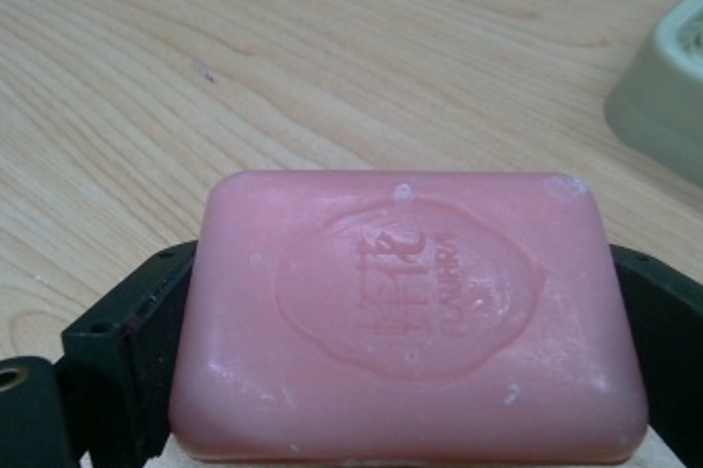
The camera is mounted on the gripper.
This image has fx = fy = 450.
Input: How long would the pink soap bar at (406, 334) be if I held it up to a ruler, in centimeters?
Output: about 7.5 cm
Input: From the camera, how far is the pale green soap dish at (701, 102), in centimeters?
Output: about 13.4 cm
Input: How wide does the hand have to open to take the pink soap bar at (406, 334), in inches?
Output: about 2.0 in
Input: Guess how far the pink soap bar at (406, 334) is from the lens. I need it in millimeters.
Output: about 73 mm
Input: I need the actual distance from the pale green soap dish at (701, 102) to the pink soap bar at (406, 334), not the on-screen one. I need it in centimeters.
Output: about 12.8 cm
